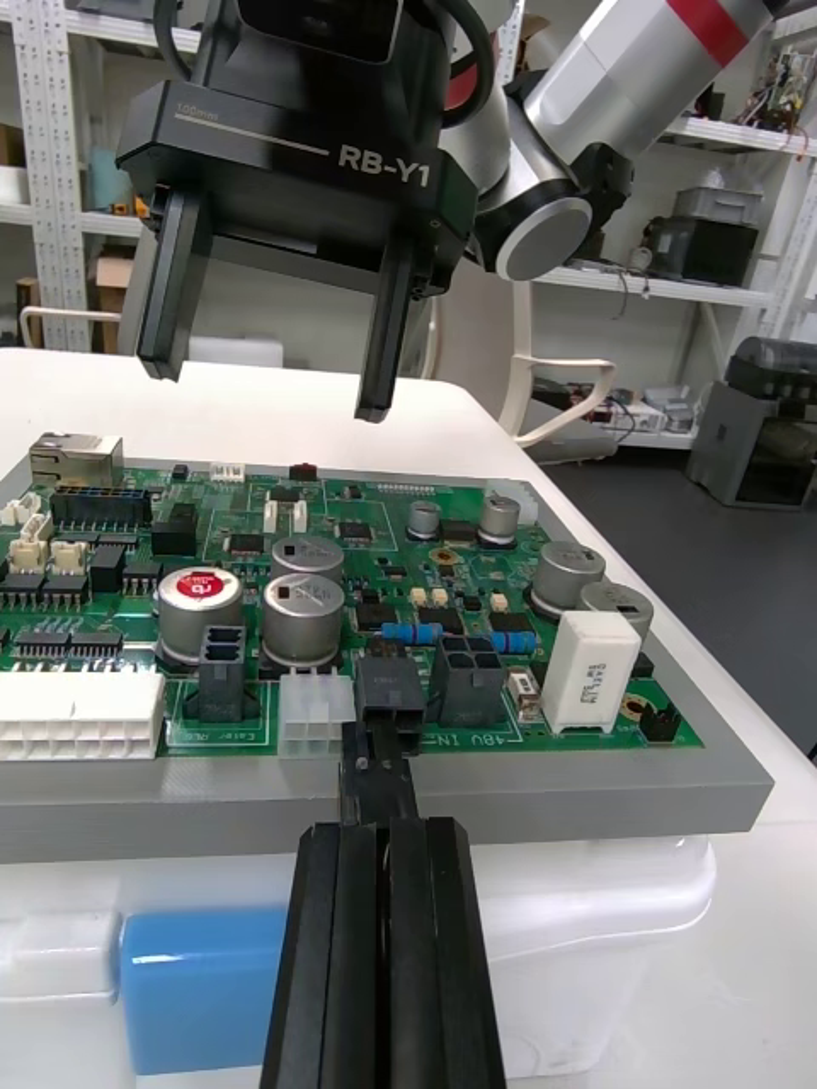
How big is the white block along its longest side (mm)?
26
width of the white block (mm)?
16
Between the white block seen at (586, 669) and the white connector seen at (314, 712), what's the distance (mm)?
55
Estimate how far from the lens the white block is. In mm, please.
135
